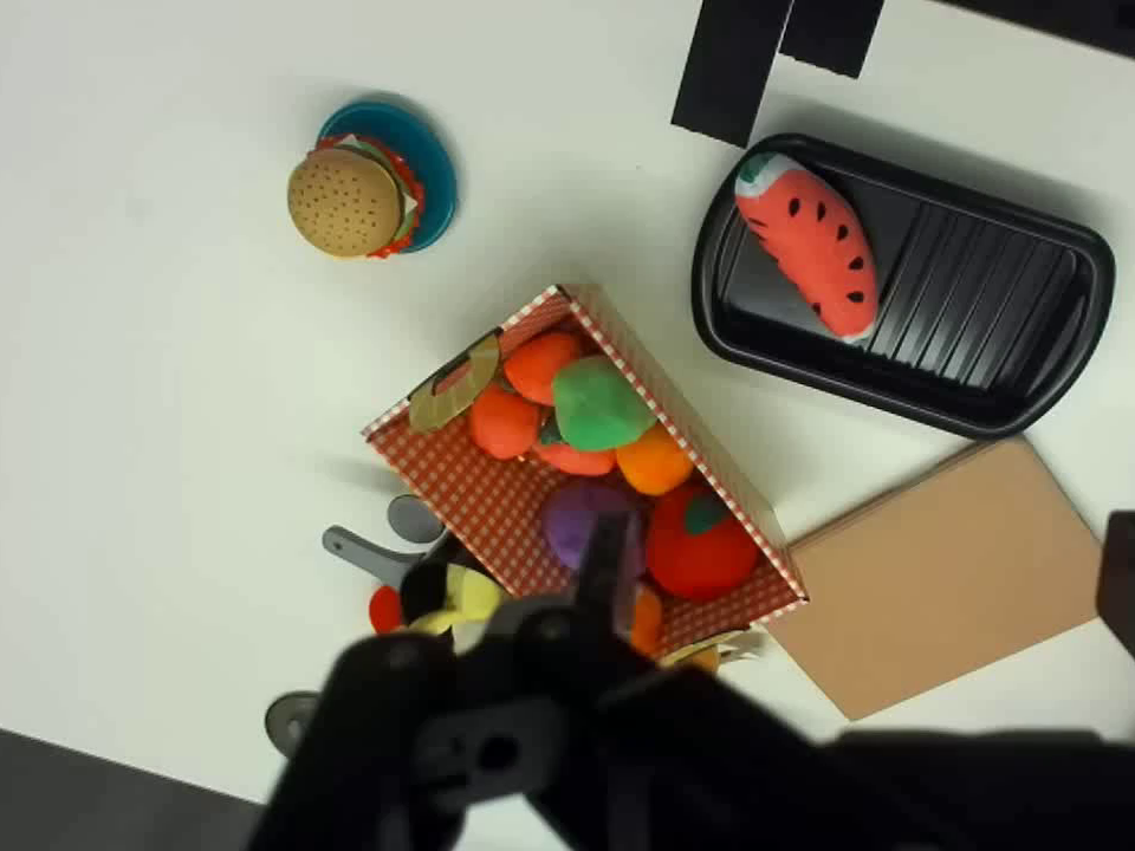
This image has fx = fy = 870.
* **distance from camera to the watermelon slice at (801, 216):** 49.6 cm
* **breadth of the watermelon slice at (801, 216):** 5.5 cm
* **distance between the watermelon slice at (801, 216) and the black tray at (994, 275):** 14.3 cm
